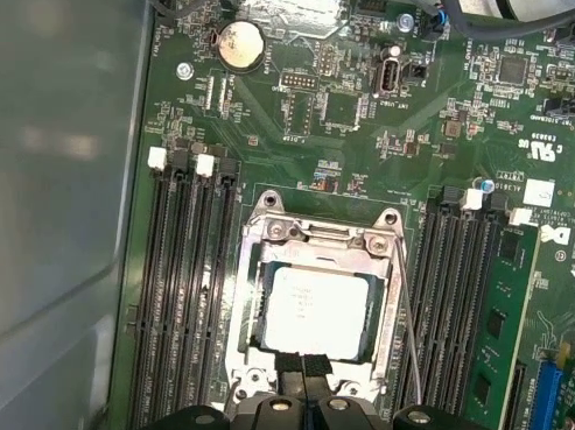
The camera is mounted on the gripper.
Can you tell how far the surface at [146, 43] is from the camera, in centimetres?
20
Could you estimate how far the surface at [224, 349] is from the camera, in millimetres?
222
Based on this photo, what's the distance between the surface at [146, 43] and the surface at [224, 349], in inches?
6
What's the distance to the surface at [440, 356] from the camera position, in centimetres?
22
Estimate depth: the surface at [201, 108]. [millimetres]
209
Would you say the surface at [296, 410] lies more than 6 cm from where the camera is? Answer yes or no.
Yes.
